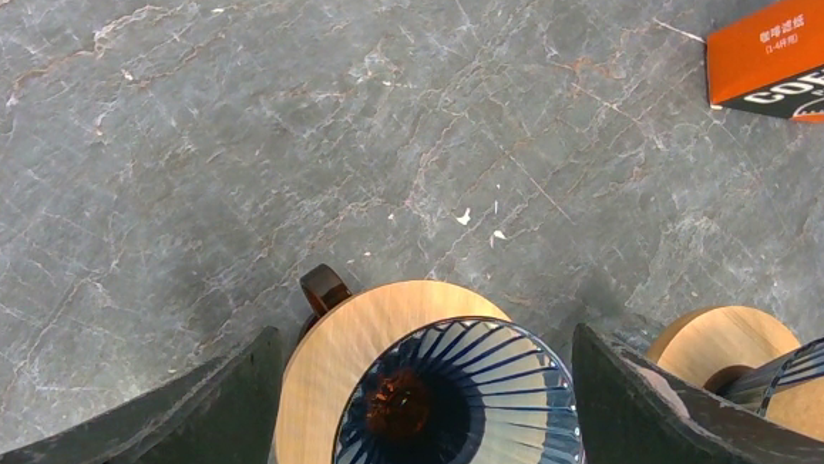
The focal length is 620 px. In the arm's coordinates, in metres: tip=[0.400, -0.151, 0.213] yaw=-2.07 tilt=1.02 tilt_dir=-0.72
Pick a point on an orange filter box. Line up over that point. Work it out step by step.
Orange filter box: at (823, 60)
Where the gripper would land: (340, 334)
Offset right in the image ≈ 0.295 m
Offset up in the image ≈ 0.159 m
Image right, in the arm's axes = (cos(yaw), sin(yaw)) = (cos(-2.07), sin(-2.07)) = (-0.479, -0.878)
Image up, in the arm's axes = (-sin(yaw), cos(yaw)) = (0.878, -0.479)
Move = offset right * image right + offset up * image up = 0.295 * (-0.479, -0.878) + 0.159 * (0.878, -0.479) = (-0.002, -0.335) m
New position = tip + move = (0.400, -0.151) + (-0.002, -0.335) = (0.398, -0.486) m
Distance to move = sqrt((-0.002)^2 + (-0.335)^2) = 0.335 m
Lined up before the move (within 0.02 m)? 0.335 >= 0.02, so no
